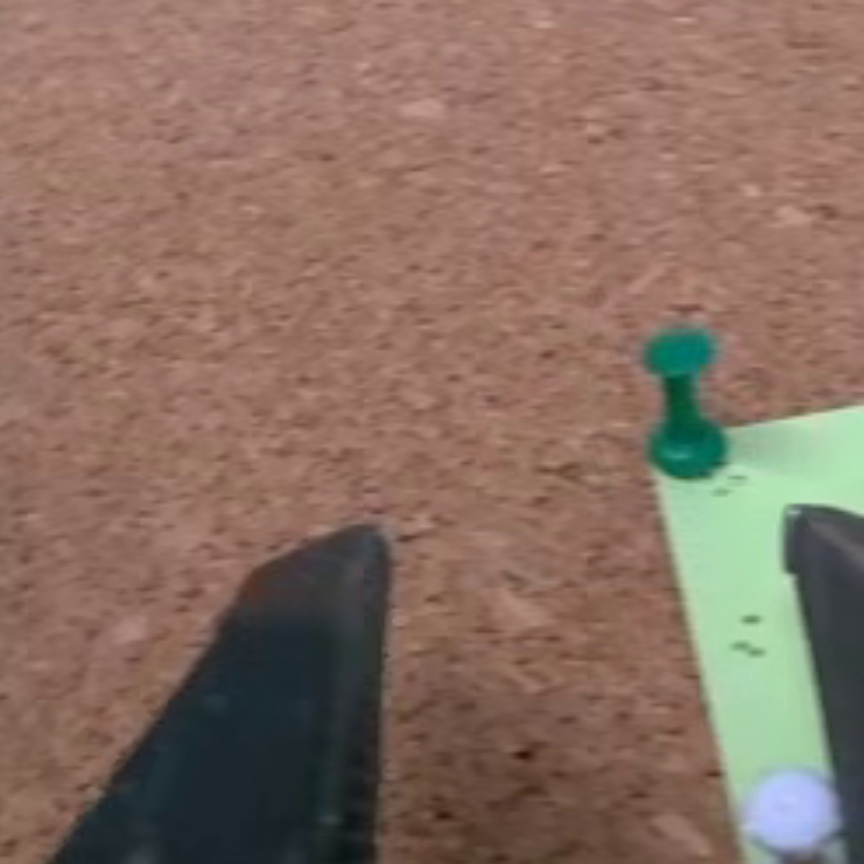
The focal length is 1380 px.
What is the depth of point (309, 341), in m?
0.15
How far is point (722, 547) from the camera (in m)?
0.12
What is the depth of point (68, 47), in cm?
21.2
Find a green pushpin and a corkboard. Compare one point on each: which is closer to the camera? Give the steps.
Green pushpin: at (690, 438), depth ≈ 13.0 cm
Corkboard: at (232, 183), depth ≈ 17.7 cm
Compare the depths: 13.0 < 17.7
Closer: green pushpin
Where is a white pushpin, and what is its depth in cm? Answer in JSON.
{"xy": [792, 820], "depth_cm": 9.6}
